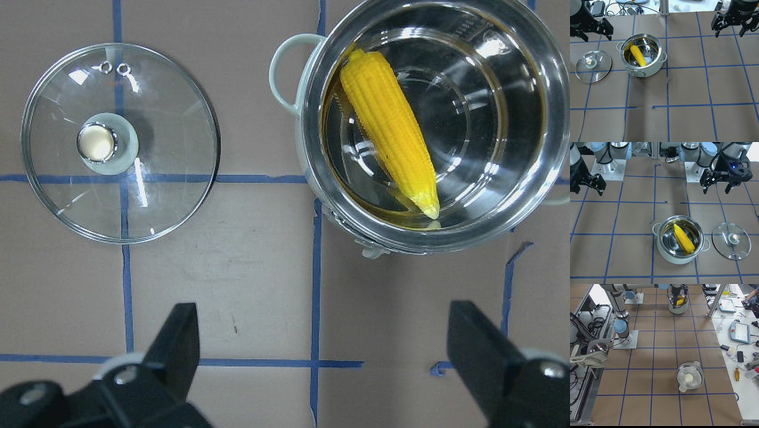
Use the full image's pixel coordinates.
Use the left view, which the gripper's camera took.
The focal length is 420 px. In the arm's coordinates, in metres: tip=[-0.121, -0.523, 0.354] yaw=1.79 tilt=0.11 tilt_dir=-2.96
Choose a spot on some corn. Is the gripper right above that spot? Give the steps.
Corn: pixel (392, 144)
Going straight down, the gripper lands at: (307, 216)
Offset right in the image ≈ 0.084 m
Offset up in the image ≈ 0.081 m
Image right, in the arm's axes = (cos(yaw), sin(yaw)) = (cos(1.79), sin(1.79)) = (-0.217, 0.976)
Image up, in the arm's axes = (-sin(yaw), cos(yaw)) = (-0.976, -0.217)
Move = offset right × image right + offset up × image up = 0.084 × (-0.217, 0.976) + 0.081 × (-0.976, -0.217) = (-0.097, 0.064) m
New position = tip + move = (-0.121, -0.523) + (-0.097, 0.064) = (-0.218, -0.459) m
Distance to move = √((-0.097)² + 0.064²) = 0.116 m
Lined up (within 0.02 m)? 0.116 ≥ 0.02, so no
